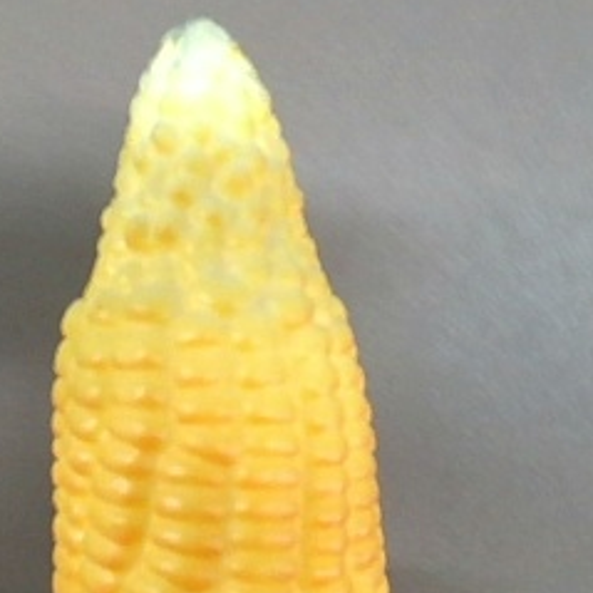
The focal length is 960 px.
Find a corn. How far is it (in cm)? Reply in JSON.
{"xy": [219, 581], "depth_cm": 11.6}
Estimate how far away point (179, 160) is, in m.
0.119
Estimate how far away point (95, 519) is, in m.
0.119
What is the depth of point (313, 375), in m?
0.118
